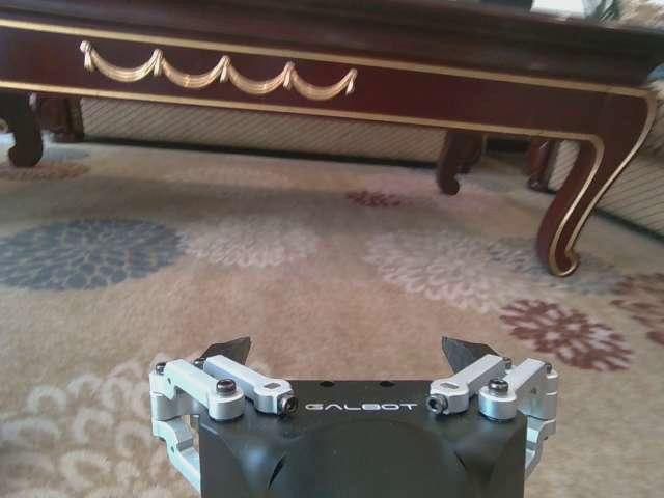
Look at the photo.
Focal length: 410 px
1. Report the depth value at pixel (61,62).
26.1 in
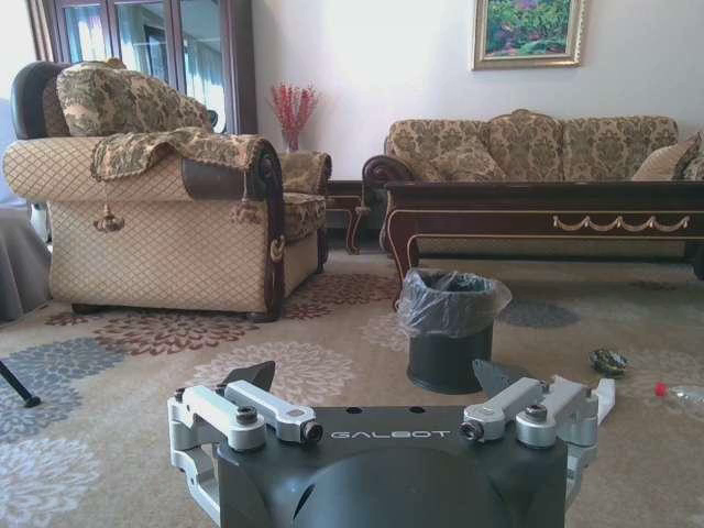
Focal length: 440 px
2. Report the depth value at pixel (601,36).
127.4 in
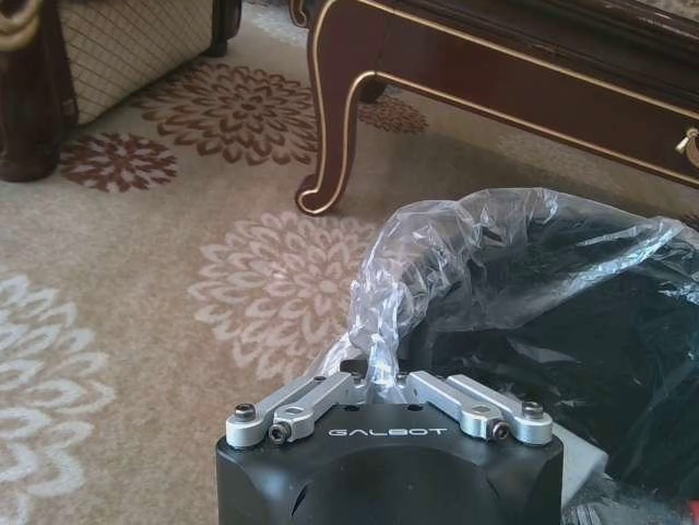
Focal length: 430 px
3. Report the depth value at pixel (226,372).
23.5 in
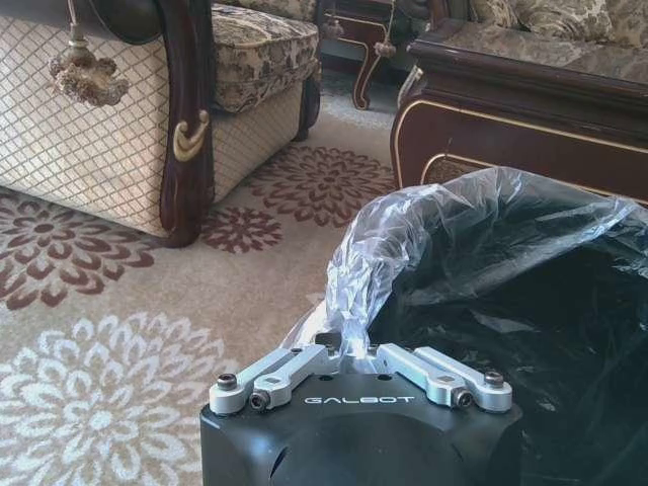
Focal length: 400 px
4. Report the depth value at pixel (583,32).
71.4 in
